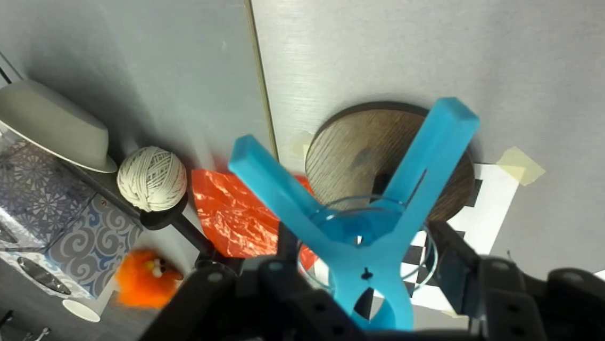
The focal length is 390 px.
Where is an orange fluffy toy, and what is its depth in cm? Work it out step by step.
Position in the image: (147, 277)
Edge pixels: (132, 306), (160, 257)
Span in pixels = √((160 − 132)² + (306 − 257)²) = 56 px
True span ≈ 9.7 cm
Depth = focal length × true span ÷ span in pixels = 390 × 9.7 ÷ 56 = 67.6 cm
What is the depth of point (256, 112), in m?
0.397
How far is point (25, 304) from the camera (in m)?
4.291
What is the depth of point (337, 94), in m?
0.361
